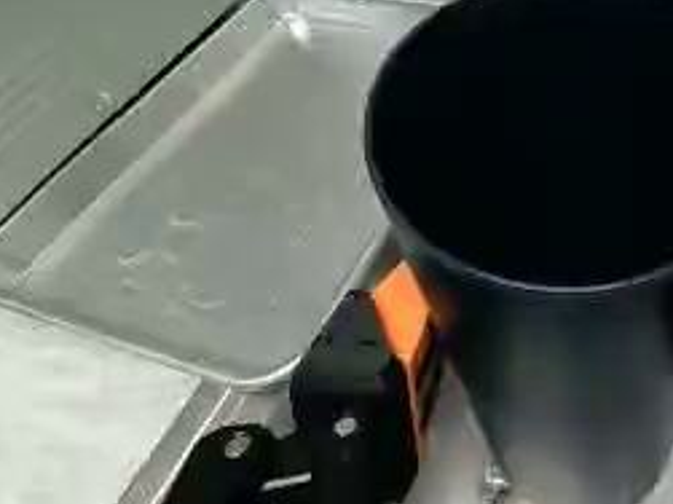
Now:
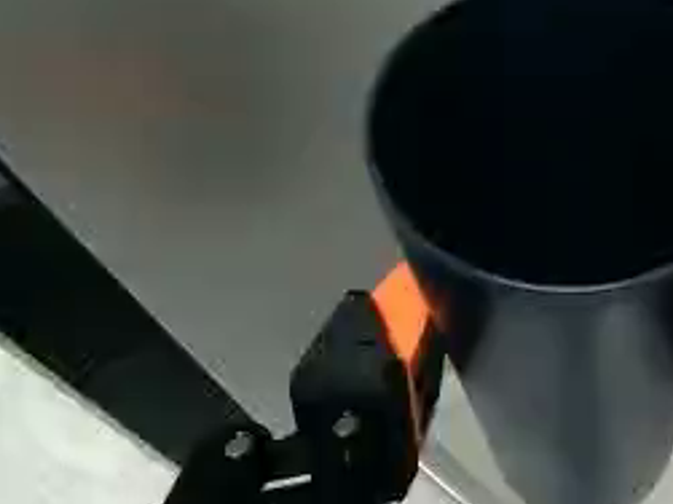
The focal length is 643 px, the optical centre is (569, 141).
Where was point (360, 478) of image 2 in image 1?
on the gripper
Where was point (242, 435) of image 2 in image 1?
on the gripper
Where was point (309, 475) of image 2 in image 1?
on the gripper
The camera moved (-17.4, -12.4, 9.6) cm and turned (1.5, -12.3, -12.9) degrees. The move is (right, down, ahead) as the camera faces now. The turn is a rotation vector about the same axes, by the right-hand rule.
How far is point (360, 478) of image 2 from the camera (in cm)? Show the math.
Match in image 1: it moves with the camera, so can't triangulate
Depth ≈ 11.3 cm
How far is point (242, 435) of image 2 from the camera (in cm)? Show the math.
Match in image 1: it moves with the camera, so can't triangulate
Depth ≈ 12.2 cm
